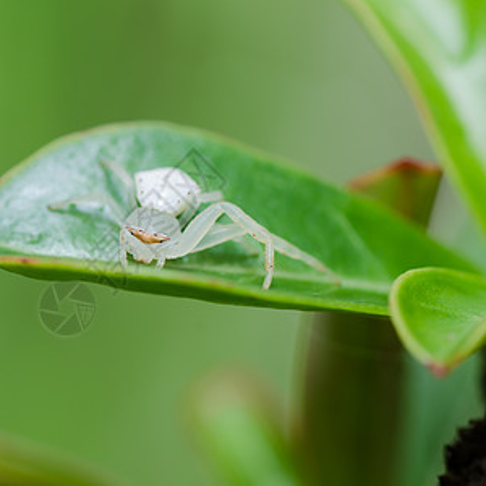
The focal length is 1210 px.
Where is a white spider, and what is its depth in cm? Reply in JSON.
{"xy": [179, 214], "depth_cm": 8.4}
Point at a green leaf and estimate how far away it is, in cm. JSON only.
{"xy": [214, 269], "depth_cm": 7.3}
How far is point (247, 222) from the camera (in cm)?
7.5
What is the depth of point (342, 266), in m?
0.072
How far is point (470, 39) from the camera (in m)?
0.077
